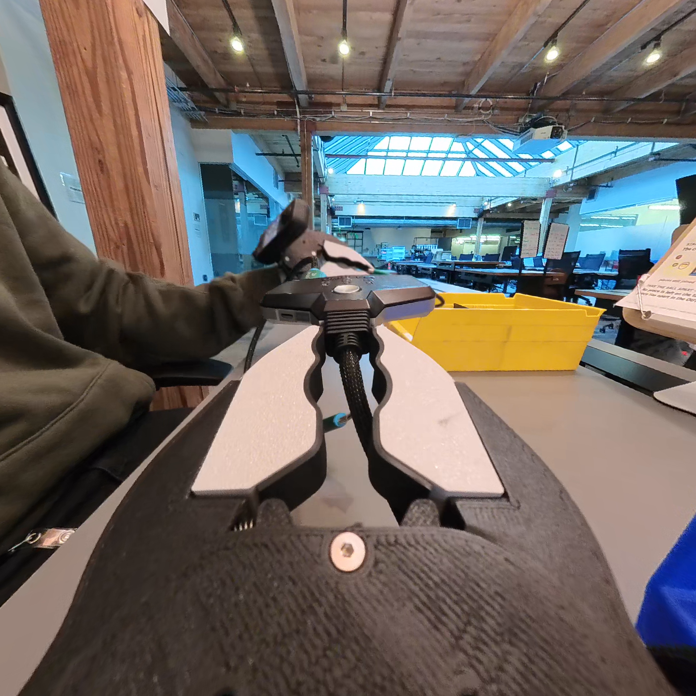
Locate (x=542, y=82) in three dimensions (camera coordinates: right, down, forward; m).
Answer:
(2.879, -3.931, 4.323)

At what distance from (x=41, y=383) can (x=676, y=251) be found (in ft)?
2.37

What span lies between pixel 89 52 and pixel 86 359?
2.800 ft

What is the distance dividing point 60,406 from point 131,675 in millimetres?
268

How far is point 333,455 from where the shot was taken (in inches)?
10.25

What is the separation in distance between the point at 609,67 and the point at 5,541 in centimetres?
660.7

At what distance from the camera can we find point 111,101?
2.270ft

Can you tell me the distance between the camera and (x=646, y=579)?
163 millimetres

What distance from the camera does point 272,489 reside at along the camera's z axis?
0.07 metres

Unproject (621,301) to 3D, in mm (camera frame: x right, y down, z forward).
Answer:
(401, -68, 428)

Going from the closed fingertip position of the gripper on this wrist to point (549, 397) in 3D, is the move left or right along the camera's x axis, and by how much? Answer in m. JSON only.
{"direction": "right", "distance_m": 0.264}

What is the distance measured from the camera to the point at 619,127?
15.783 ft

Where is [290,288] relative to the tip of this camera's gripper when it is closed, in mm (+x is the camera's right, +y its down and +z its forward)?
(-34, -27, 26)

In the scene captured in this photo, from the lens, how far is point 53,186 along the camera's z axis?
8.375ft

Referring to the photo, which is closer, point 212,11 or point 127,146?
point 127,146

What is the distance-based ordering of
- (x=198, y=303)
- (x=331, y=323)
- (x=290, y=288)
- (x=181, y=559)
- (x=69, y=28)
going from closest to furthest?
(x=181, y=559) → (x=331, y=323) → (x=290, y=288) → (x=198, y=303) → (x=69, y=28)

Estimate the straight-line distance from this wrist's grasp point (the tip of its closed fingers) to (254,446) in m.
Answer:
0.08

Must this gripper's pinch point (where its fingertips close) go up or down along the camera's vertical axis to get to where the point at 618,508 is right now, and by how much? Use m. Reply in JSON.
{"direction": "down", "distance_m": 0.123}

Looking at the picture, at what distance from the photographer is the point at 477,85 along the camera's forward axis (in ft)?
12.97

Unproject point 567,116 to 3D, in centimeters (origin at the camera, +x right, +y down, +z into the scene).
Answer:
(347.5, -365.3, 461.5)

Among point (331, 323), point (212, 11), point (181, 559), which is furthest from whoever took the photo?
point (212, 11)

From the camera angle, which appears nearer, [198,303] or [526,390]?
[526,390]

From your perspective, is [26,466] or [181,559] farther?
[26,466]

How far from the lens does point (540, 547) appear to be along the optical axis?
5.4cm

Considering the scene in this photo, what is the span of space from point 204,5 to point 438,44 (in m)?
2.68

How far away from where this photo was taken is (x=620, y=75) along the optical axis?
4107mm

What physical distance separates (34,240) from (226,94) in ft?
18.15
